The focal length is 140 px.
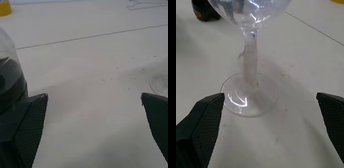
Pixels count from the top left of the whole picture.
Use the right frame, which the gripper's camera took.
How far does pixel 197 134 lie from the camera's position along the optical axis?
60 millimetres

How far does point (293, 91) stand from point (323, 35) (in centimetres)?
18.9

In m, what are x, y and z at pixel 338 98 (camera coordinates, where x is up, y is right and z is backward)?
(-0.008, 0.047, -0.084)

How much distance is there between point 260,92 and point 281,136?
0.193ft

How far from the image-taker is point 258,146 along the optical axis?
0.130 metres

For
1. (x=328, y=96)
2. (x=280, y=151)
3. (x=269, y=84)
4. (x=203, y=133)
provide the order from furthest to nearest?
(x=269, y=84), (x=280, y=151), (x=328, y=96), (x=203, y=133)

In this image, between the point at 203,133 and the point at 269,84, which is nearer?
the point at 203,133

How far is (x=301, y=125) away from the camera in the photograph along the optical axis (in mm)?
148

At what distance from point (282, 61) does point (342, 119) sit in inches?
6.42

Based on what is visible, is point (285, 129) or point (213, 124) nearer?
point (213, 124)

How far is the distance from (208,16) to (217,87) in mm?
181

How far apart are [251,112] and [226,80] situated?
5.7cm

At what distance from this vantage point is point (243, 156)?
122 millimetres

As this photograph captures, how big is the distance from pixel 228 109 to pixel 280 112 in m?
0.060

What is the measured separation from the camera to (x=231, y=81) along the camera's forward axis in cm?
18.4

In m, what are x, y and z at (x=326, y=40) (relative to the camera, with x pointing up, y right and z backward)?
(0.092, 0.139, -0.290)

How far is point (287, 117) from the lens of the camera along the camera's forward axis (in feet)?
0.508

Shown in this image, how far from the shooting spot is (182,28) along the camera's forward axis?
0.879 feet

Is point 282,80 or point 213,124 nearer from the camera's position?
point 213,124

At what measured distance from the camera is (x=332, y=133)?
8.4 centimetres

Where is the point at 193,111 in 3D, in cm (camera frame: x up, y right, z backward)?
(-1.4, -3.3, -6.8)

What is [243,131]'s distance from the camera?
13.9 centimetres

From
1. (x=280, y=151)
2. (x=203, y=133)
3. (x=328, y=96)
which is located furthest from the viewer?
(x=280, y=151)
